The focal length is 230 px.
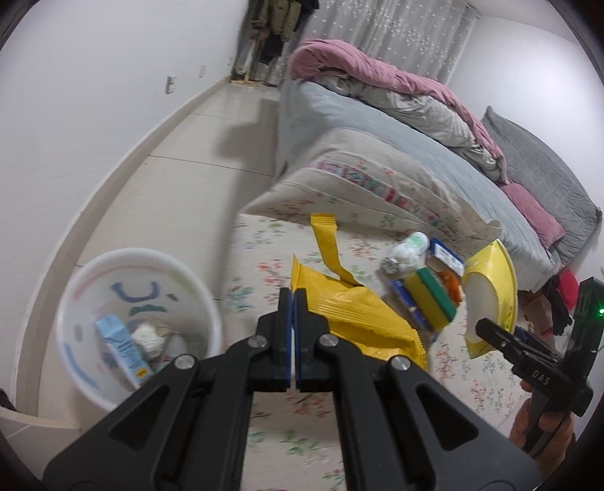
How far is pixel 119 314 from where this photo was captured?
0.868ft

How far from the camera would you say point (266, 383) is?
0.215 ft

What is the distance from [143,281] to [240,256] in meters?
0.143

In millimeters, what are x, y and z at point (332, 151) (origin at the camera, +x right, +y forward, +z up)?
(57, 314, 124)

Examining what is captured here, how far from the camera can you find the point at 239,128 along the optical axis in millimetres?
1231

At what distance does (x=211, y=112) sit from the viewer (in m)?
1.302

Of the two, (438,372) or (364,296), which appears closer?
(364,296)

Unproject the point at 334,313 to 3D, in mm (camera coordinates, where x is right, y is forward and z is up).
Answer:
(24, 128, -44)

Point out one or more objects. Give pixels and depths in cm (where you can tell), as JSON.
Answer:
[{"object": "flowered sheet", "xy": [272, 264], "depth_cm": 25.9}, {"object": "white bin", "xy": [211, 302], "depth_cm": 22.3}, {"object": "white wall", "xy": [94, 94]}, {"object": "wrapper", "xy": [354, 314], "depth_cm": 13.0}]

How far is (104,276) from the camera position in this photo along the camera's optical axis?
0.682 feet

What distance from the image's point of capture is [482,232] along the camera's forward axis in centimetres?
41.3

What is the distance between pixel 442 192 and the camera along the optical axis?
13.74 inches

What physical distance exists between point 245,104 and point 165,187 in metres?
1.215

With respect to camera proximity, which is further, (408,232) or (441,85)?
(441,85)

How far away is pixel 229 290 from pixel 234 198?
2.037 ft

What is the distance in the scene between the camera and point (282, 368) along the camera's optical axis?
69 millimetres

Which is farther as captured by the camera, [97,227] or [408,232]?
[97,227]

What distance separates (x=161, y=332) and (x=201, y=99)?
5.255 feet
